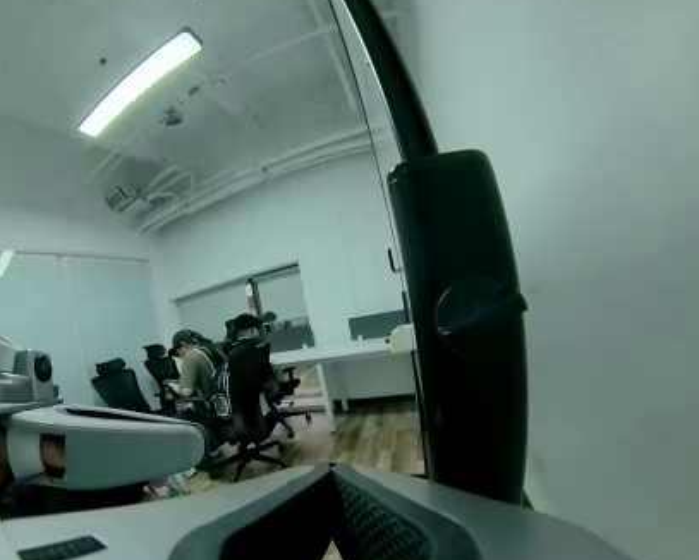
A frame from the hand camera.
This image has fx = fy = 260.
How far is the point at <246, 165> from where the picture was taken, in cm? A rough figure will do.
284
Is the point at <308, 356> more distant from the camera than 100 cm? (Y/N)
Y
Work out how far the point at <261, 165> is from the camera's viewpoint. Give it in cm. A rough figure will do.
280
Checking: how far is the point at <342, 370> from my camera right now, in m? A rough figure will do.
2.78
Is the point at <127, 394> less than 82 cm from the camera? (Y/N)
N
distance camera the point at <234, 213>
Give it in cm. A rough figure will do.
326
